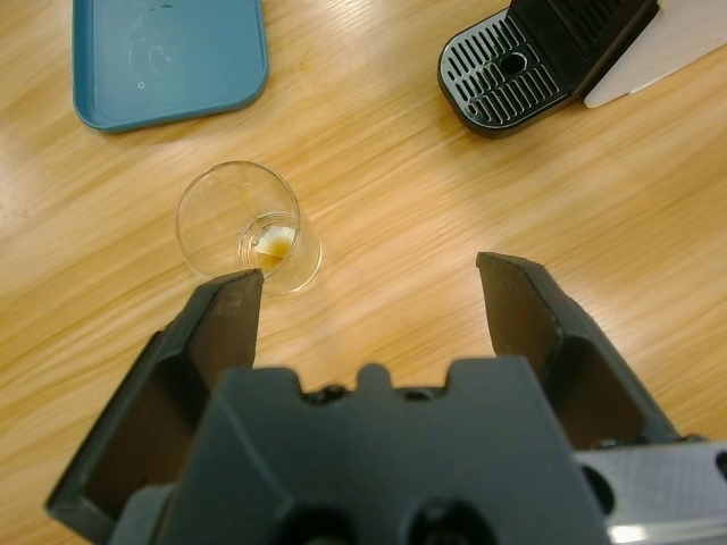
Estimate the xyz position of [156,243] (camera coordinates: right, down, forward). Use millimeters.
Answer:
(-177, -42, 276)

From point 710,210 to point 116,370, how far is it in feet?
1.598

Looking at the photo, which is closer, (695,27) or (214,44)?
(695,27)

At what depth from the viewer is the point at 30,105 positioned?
292 millimetres

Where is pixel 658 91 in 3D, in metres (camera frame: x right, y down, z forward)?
(0.233, -0.165, 0.266)

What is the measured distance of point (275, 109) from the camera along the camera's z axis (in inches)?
11.04

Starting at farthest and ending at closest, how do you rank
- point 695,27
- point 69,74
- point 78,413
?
point 69,74, point 78,413, point 695,27

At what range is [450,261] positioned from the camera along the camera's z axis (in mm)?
264

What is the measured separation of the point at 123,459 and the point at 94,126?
330mm

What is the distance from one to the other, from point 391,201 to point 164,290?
0.197 meters

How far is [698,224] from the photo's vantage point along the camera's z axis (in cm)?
25.7

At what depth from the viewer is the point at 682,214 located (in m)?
0.258

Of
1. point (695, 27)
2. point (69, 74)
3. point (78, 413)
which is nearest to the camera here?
point (695, 27)

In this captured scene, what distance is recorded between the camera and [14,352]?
275mm

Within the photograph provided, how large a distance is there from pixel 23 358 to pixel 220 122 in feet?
0.846

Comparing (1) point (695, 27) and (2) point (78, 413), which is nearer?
(1) point (695, 27)

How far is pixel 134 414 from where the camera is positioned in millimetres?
65

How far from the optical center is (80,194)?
0.283m

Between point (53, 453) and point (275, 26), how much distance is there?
0.400 meters

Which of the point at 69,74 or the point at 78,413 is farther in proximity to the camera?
the point at 69,74

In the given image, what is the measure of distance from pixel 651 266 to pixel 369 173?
0.752 ft

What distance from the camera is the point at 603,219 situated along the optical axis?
0.261 metres

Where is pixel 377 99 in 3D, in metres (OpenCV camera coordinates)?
(0.005, -0.160, 0.277)
